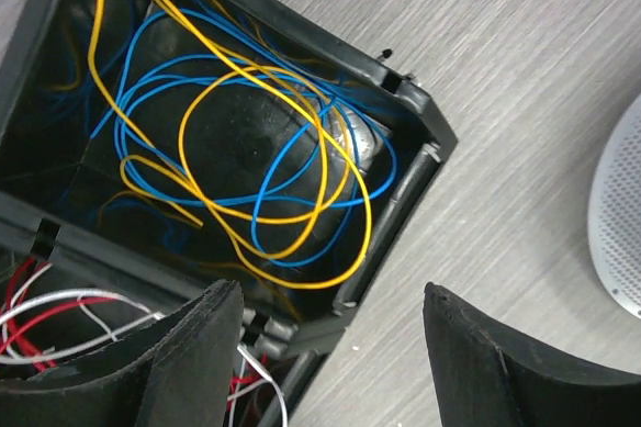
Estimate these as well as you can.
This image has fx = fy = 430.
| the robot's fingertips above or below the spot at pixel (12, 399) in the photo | above |
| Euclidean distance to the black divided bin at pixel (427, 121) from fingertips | 85mm |
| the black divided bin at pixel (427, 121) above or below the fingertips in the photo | above |
